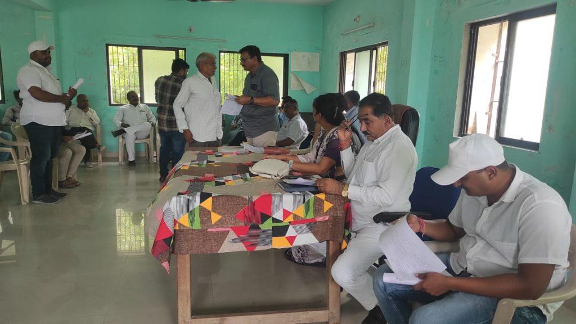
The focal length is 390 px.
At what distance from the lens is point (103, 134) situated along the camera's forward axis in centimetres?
686

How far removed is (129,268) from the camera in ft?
8.68

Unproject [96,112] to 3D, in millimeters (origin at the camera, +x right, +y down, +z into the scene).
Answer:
(-3345, -869, 6734)

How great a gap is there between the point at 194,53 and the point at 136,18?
1.10 meters

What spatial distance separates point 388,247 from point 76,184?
4539mm

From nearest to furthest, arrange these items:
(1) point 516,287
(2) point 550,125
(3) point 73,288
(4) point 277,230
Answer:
(1) point 516,287 < (4) point 277,230 < (3) point 73,288 < (2) point 550,125

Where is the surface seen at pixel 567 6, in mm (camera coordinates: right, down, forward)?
(1969, -1097, 2719)

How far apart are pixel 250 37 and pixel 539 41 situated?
198 inches

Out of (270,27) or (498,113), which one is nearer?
(498,113)

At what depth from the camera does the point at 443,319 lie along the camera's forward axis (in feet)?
4.42

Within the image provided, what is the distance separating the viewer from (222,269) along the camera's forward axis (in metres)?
2.67

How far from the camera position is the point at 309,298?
7.53 ft

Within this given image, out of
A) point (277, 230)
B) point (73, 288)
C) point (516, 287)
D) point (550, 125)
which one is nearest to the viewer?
point (516, 287)

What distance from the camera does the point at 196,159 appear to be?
2.57 metres

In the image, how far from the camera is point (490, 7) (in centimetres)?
346

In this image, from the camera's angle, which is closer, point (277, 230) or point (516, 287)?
point (516, 287)

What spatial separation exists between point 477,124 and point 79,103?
5.73 meters

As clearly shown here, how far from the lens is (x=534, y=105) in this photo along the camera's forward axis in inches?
125

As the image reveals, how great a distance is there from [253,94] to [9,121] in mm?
4223

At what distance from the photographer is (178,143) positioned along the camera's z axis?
467 centimetres

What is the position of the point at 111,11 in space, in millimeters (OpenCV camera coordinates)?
(-2985, -2547, 6527)

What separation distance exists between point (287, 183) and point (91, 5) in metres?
6.21

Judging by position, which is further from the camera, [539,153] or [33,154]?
[33,154]
